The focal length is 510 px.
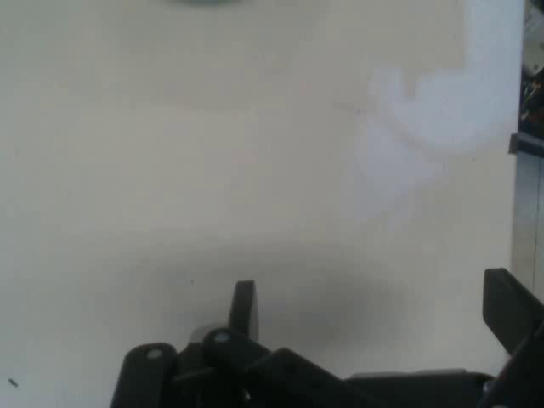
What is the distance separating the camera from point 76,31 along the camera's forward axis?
1.071ft

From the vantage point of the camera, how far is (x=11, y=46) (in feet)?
1.089

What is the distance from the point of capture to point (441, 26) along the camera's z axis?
0.310 meters

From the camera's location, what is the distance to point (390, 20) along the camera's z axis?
0.312m

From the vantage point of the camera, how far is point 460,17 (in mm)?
308

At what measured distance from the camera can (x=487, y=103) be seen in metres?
0.313

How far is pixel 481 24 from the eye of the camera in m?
0.308
